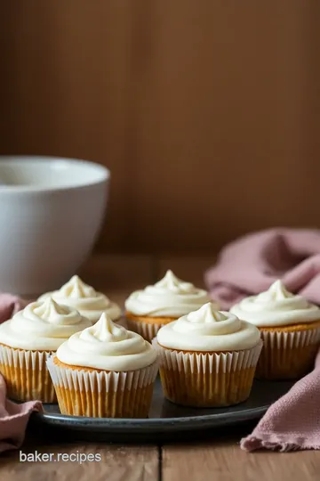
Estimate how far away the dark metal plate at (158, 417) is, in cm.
80.0
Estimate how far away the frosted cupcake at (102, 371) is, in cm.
82.1
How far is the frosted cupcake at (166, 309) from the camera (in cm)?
93.8
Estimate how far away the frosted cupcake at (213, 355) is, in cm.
85.7
